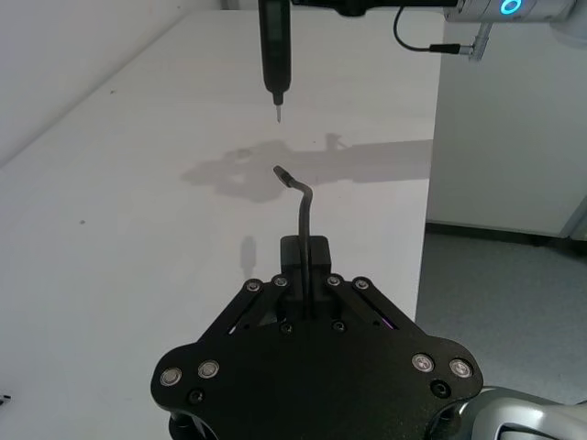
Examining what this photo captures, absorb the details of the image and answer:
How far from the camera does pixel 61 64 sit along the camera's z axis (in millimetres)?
586

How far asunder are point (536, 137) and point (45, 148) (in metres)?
1.217

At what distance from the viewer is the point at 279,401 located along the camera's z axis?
0.319ft

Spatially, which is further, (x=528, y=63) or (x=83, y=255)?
(x=528, y=63)

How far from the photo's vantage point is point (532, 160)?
1.109 m

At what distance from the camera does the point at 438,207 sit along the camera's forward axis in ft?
4.386

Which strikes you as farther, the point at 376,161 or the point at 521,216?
the point at 521,216

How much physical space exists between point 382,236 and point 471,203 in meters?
1.055

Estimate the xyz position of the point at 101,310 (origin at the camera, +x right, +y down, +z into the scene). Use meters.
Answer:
(-0.184, 0.085, 0.344)

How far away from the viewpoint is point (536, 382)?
104.2cm

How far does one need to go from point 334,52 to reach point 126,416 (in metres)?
0.666

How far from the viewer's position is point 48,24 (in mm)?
554

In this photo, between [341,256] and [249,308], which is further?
[341,256]

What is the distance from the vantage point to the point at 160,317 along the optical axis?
33.6 centimetres

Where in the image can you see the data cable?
(301,215)

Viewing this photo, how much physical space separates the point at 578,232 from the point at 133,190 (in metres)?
1.436

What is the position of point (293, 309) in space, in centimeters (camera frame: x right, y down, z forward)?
(0.0, 3.6, 14.9)

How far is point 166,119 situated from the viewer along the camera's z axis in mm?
568
